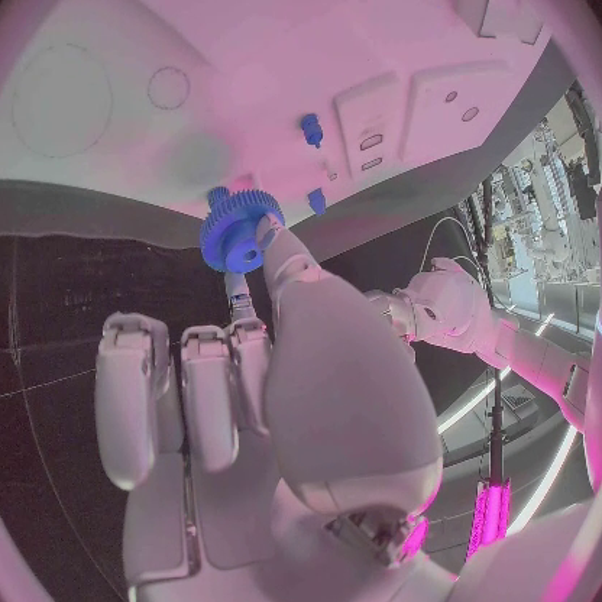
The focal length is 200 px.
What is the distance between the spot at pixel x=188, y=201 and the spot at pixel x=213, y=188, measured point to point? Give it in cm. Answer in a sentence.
The real-world distance between the spot at pixel x=188, y=201 and the spot at pixel x=213, y=188 is approximately 2.7 centimeters.
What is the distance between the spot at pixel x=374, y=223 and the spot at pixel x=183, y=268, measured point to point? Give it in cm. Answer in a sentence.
The real-world distance between the spot at pixel x=374, y=223 and the spot at pixel x=183, y=268 is approximately 71.0 centimeters.
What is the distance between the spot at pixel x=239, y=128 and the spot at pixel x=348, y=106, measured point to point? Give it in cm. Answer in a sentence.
The real-world distance between the spot at pixel x=239, y=128 and the spot at pixel x=348, y=106 is approximately 8.0 centimeters.
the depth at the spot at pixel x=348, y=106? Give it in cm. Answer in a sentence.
Relative to the camera, the spot at pixel x=348, y=106 sits at a depth of 11.6 centimeters.
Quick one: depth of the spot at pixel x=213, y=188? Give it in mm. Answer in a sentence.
The range from the camera to the spot at pixel x=213, y=188 is 161 millimeters.
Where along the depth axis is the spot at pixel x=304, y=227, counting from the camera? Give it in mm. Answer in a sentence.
From the viewpoint of this photo, the spot at pixel x=304, y=227 is 351 millimeters away.
